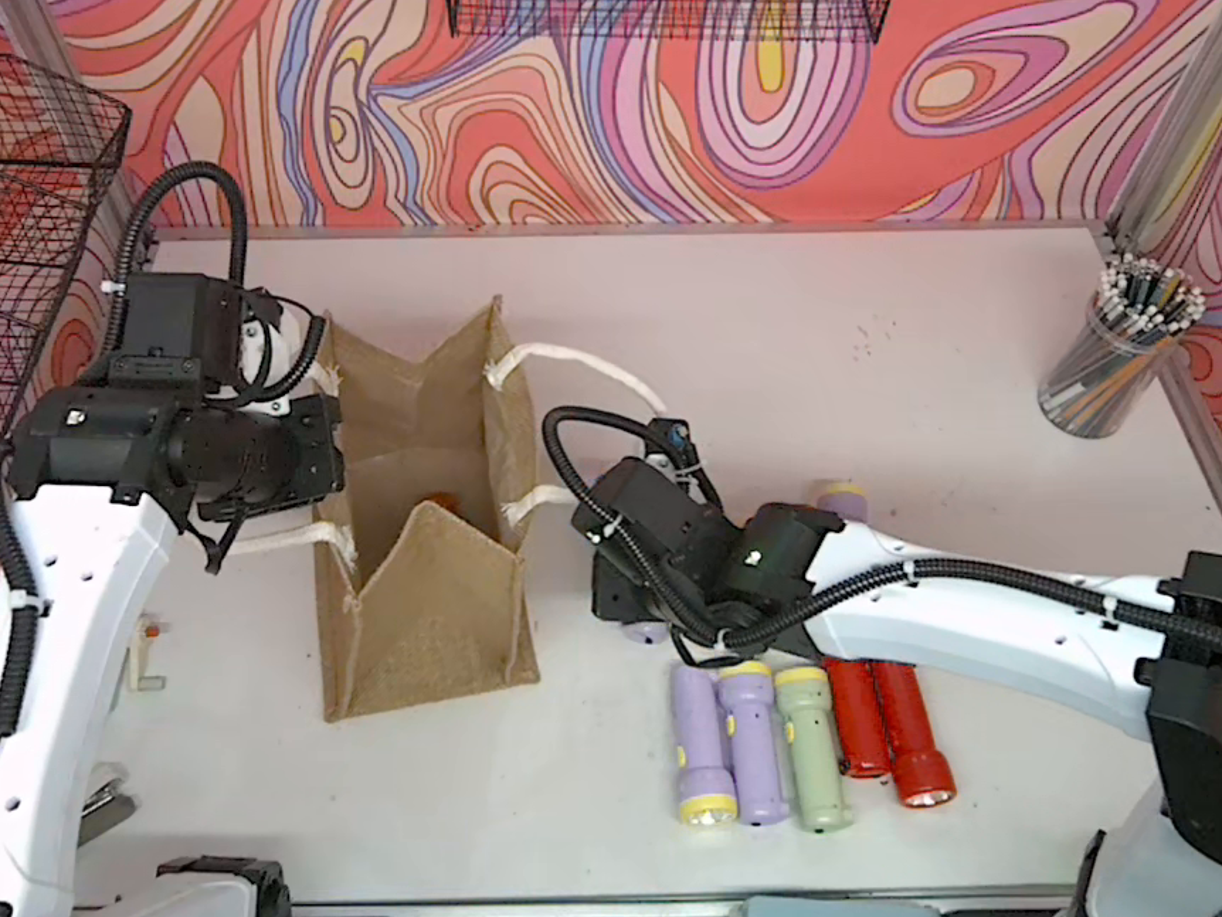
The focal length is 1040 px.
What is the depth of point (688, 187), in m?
1.23
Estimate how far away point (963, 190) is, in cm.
123.9
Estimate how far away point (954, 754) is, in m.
0.84
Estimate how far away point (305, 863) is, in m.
0.83
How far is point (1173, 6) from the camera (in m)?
1.04
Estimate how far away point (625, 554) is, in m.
0.63
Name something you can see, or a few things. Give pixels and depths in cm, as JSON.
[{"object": "metal cup with pencils", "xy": [1139, 311], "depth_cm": 92.0}]
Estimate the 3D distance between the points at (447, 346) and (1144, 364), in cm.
64.3
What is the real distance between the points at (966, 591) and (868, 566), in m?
0.05
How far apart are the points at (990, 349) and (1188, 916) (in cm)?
63.8
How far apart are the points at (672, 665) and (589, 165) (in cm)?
57.3
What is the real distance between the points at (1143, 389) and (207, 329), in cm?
85.8
